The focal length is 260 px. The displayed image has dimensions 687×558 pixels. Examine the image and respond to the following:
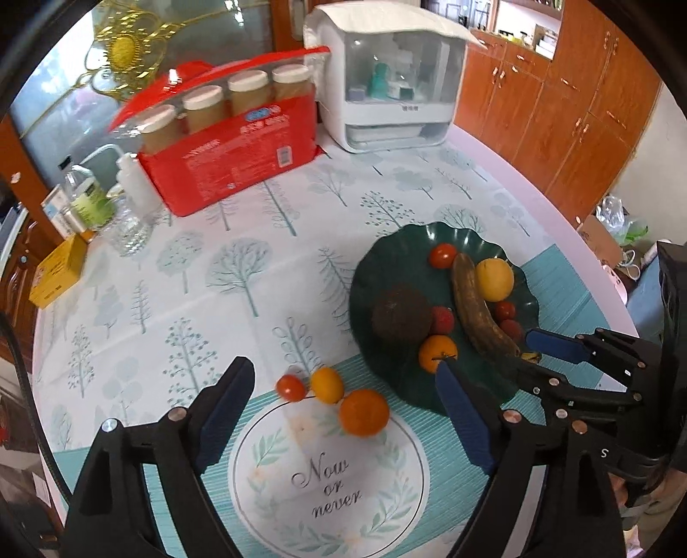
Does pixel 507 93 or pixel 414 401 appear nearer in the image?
pixel 414 401

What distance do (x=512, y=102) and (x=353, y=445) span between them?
2.075 metres

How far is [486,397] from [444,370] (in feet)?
0.088

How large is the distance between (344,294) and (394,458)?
0.629 ft

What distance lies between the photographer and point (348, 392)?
10.02 inches

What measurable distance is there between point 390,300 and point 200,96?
0.351 m

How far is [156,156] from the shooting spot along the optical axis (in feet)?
0.829

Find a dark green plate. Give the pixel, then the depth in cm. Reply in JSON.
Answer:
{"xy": [378, 267], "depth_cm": 30.5}

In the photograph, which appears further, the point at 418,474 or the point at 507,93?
the point at 507,93

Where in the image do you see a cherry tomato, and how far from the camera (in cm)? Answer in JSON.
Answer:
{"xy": [290, 387], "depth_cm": 23.4}

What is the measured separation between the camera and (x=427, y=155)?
45.9 cm

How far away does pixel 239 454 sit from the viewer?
21.8 centimetres

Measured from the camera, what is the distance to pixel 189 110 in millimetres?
242

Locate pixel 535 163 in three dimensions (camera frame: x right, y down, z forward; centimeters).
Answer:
(133.0, -87.3, 129.0)

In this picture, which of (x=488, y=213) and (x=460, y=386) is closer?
(x=460, y=386)

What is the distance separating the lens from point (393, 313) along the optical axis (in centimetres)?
23.2

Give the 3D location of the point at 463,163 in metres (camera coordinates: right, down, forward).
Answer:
(0.248, -0.259, 0.452)

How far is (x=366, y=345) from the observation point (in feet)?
0.830

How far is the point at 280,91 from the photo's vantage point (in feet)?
0.964

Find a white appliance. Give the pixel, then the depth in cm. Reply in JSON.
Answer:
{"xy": [387, 81], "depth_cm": 34.1}

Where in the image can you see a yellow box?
(61, 271)
